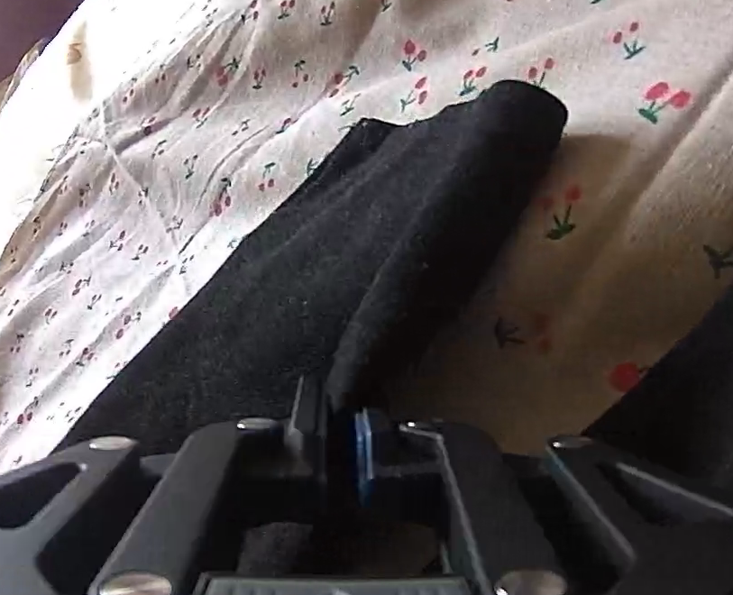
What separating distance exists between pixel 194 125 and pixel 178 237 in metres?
0.073

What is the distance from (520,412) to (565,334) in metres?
0.020

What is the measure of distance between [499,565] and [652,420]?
0.065m

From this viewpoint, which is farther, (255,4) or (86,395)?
(255,4)

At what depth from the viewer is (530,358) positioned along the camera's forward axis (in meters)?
0.147

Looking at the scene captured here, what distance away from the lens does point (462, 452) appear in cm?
8.8

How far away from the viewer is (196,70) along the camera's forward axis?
0.372m

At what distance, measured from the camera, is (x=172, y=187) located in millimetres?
346

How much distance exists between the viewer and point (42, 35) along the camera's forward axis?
1.649 m

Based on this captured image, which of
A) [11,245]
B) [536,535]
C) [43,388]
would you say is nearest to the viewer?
[536,535]

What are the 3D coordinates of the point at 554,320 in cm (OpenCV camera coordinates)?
(4.2, 0.6, 14.7)

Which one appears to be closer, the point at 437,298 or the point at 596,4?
the point at 437,298

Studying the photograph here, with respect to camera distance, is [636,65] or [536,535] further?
[636,65]

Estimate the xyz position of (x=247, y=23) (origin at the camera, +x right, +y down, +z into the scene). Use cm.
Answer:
(-6.6, -15.2, 34.9)

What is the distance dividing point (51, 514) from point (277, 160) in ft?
0.780

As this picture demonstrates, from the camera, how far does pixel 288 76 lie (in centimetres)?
32.1

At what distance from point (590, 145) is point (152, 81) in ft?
1.070

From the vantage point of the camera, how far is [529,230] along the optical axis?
5.52 inches

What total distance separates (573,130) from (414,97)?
0.311 ft

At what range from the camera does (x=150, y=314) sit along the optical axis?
293 millimetres

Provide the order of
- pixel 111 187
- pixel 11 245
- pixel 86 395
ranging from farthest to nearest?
pixel 11 245, pixel 111 187, pixel 86 395

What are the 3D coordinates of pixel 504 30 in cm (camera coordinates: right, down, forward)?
(5.3, -9.9, 23.5)

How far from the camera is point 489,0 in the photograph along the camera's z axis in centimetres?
24.5
